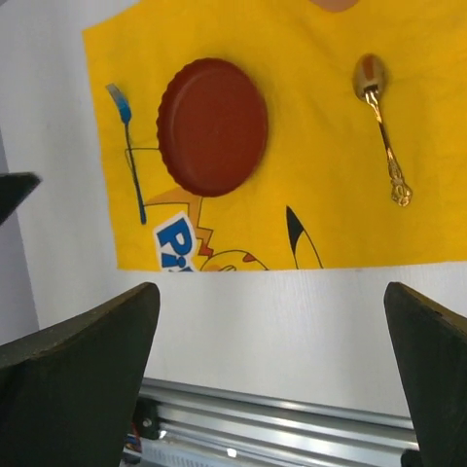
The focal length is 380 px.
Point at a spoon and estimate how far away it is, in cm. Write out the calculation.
Location: (370, 75)
Edge pixels: (364, 55), (397, 204)
Size in pixels = sqrt((397 - 364)**2 + (204 - 55)**2) = 153 px
Physical size ~ 15.9 cm
Depth = focal length * physical size / size in pixels = 380 * 15.9 / 153 = 39.5 cm
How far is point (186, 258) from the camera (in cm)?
56.2
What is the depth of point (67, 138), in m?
0.661
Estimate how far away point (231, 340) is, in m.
0.544
